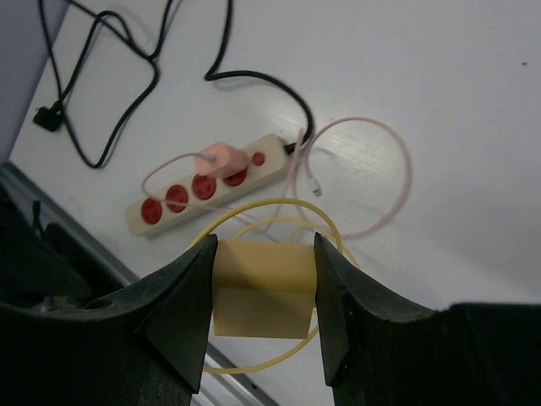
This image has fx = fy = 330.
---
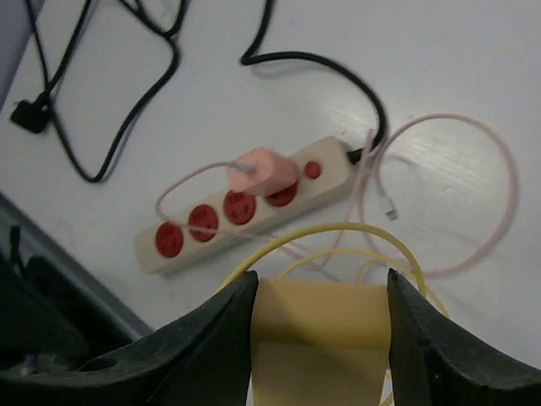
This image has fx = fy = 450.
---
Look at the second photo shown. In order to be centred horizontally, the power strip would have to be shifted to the right.
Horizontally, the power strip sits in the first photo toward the left.
